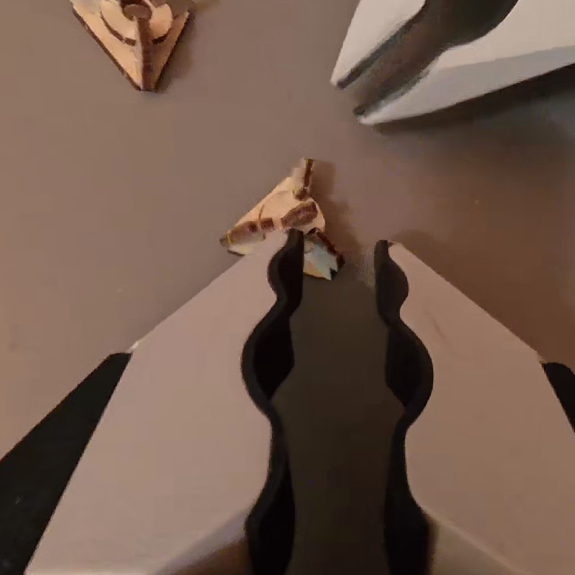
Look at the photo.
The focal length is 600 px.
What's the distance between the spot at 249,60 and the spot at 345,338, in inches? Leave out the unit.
3.4
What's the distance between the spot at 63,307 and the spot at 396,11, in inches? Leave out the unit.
4.2
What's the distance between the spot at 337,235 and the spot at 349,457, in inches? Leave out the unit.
2.5
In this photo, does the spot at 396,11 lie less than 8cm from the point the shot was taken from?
nope
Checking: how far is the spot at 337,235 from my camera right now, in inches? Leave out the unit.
6.8
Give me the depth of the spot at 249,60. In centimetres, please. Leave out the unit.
17.9
